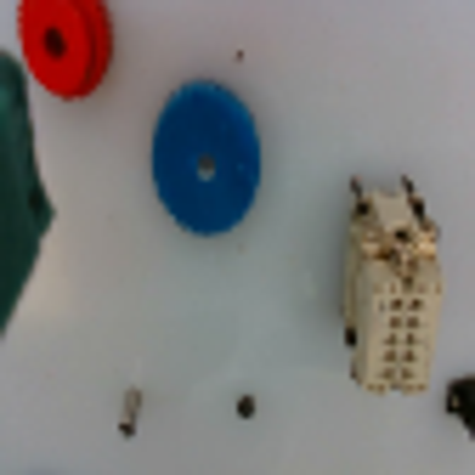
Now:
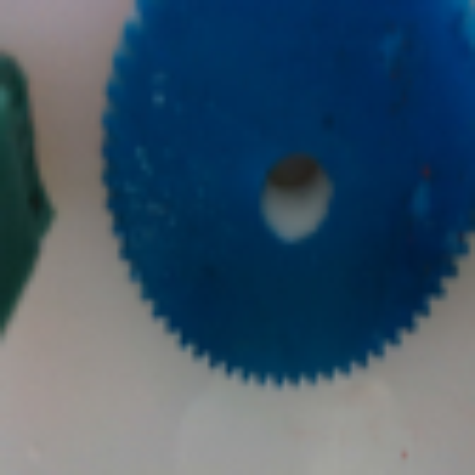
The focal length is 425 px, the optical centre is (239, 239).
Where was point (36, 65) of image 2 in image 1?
[277, 74]
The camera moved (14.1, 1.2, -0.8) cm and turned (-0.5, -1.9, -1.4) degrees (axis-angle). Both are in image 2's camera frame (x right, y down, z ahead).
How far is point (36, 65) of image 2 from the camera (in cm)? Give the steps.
In image 1: (277, 74)
Lens distortion: too large to triangulate
Depth by eye ~ 21.1 cm
